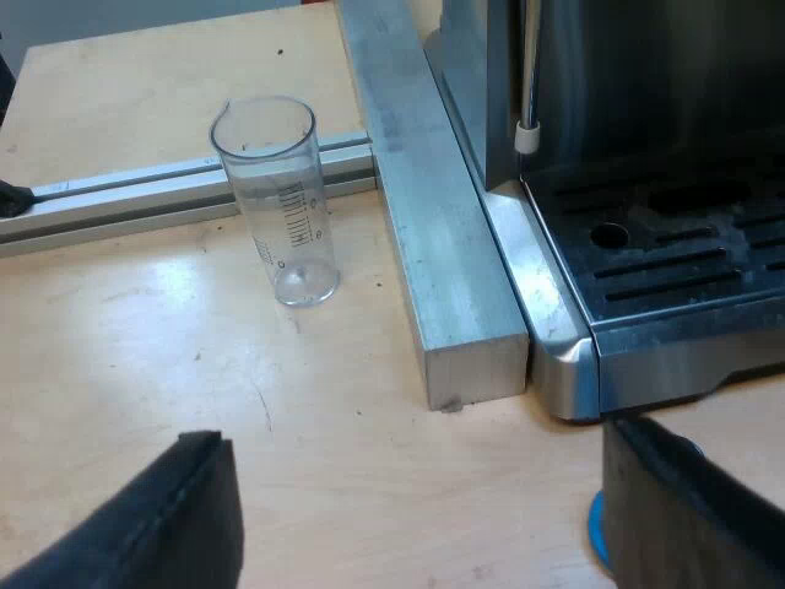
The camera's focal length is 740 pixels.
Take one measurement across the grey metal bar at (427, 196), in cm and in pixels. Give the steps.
Actual size ~ 5.0 cm
Endpoints: (387, 206), (473, 186)
Apparent size = sqrt((473 - 387)**2 + (206 - 186)**2) = 88 px
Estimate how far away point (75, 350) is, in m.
0.43
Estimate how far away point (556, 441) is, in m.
0.37
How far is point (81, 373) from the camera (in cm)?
42.2
